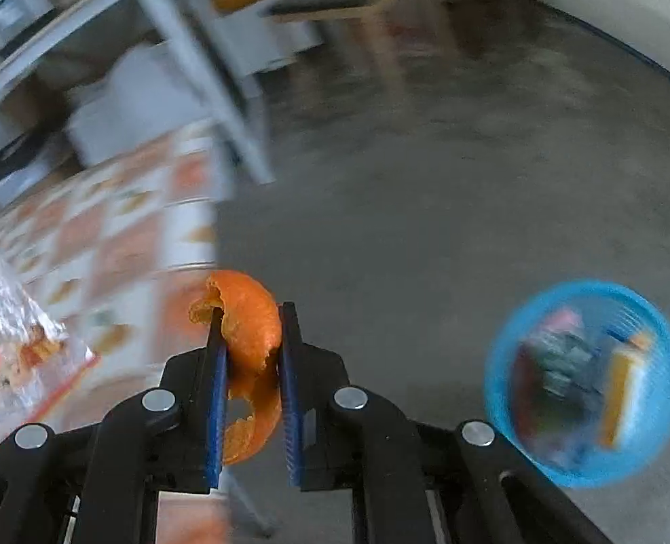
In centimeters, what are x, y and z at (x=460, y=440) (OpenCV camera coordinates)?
(2.5, 3.2, 7.3)

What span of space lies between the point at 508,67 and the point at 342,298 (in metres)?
0.928

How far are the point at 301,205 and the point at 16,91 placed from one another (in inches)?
60.48

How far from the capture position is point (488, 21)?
4.476ft

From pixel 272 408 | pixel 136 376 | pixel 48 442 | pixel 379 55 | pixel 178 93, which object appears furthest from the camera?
pixel 178 93

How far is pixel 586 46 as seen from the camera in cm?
107.8

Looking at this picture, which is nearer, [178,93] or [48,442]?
[48,442]

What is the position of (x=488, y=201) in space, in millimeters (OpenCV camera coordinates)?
(349, -147, 886)

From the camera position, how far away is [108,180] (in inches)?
20.40

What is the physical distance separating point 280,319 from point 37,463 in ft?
0.230

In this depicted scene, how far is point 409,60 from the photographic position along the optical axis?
4.494ft

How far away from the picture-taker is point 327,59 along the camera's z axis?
161.1 cm

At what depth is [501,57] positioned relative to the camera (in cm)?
119.2

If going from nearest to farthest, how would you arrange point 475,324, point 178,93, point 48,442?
point 48,442 → point 475,324 → point 178,93

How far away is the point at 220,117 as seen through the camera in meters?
1.043

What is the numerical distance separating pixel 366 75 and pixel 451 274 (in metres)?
0.940

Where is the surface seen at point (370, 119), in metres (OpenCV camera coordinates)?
(0.122, -0.464, 1.228)

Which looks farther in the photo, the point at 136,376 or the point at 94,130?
the point at 94,130

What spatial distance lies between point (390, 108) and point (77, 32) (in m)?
1.780

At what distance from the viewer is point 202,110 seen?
4.873 feet

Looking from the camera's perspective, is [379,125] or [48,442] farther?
[379,125]

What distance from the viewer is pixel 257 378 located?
4.03 inches

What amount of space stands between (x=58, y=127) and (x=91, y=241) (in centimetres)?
122.4
